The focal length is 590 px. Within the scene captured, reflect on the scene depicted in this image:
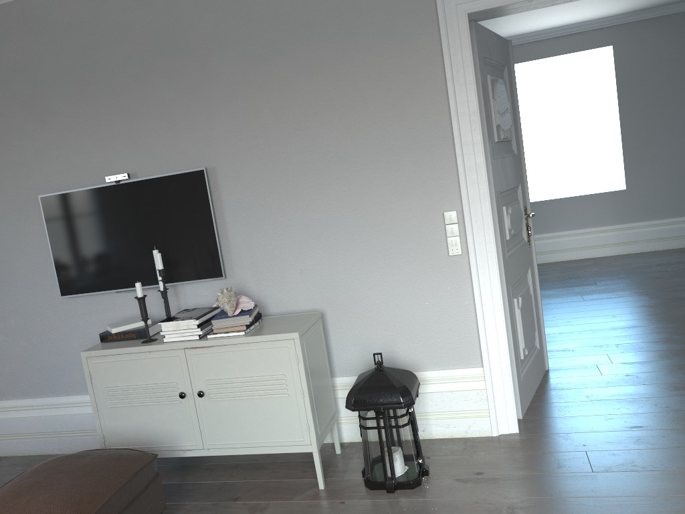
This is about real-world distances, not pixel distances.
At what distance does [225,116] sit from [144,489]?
1834 millimetres

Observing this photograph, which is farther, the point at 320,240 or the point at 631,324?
the point at 631,324

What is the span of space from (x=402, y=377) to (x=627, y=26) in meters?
5.95

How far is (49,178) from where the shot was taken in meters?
3.43

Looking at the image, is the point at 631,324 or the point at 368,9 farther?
the point at 631,324

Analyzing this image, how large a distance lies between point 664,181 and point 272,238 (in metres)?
5.63

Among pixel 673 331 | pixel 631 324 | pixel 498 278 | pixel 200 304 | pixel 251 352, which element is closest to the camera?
pixel 251 352

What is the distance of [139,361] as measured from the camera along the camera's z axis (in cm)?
287

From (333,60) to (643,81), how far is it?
209 inches

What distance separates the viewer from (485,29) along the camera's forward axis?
309 cm

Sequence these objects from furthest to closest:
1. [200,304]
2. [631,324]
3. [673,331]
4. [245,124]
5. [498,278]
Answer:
[631,324], [673,331], [200,304], [245,124], [498,278]

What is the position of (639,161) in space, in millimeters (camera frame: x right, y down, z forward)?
(3482, -1071, 6947)

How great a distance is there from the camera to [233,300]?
9.40 ft

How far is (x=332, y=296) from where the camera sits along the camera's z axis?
10.3ft

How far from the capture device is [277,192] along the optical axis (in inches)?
123

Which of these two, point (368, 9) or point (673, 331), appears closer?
point (368, 9)

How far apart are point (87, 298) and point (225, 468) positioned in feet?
4.22

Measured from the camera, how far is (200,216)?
3.20 meters

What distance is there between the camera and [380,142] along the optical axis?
116 inches

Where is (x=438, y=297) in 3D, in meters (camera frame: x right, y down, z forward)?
(0.49, 0.23, 3.01)

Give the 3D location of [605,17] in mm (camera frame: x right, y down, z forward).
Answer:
(2972, -2664, 6698)

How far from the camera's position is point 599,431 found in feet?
9.51

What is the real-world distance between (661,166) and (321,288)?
5487 millimetres
